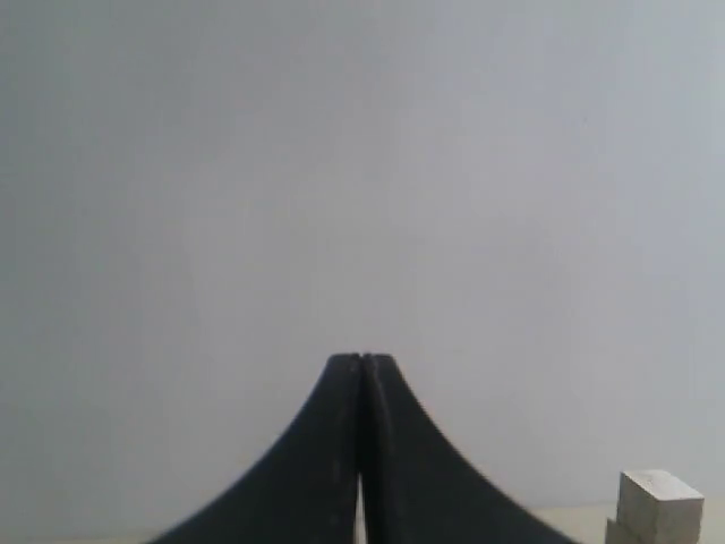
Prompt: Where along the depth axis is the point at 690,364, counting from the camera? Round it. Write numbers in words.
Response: Thirty-one inches

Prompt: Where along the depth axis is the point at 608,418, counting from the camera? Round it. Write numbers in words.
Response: Thirty-one inches

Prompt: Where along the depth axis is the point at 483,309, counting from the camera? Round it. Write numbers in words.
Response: Twenty-eight inches

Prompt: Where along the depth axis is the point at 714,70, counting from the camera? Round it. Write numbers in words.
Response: Twenty-nine inches

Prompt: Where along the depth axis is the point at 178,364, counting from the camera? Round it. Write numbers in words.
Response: Twenty-six inches

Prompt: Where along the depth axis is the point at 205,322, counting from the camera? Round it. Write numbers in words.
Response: Twenty-six inches

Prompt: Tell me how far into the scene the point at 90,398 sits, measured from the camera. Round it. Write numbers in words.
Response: Twenty-five inches

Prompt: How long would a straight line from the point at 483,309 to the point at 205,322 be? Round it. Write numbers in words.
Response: Fourteen inches

